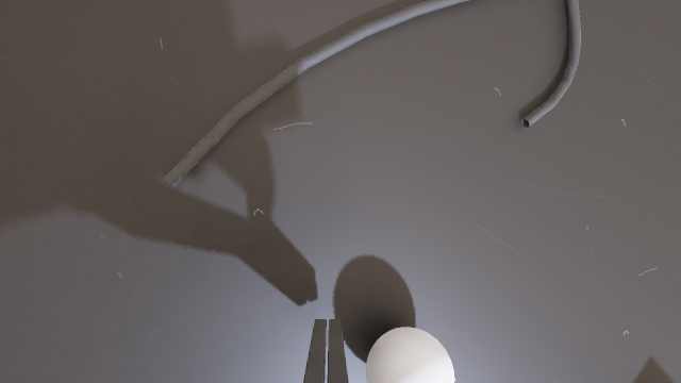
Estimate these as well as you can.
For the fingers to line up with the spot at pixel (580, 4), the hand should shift 111 millimetres right.
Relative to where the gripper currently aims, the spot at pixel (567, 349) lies 113 millimetres right and 41 millimetres down.
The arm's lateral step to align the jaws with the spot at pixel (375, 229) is 18 millimetres right.
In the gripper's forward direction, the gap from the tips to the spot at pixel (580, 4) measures 73 millimetres.
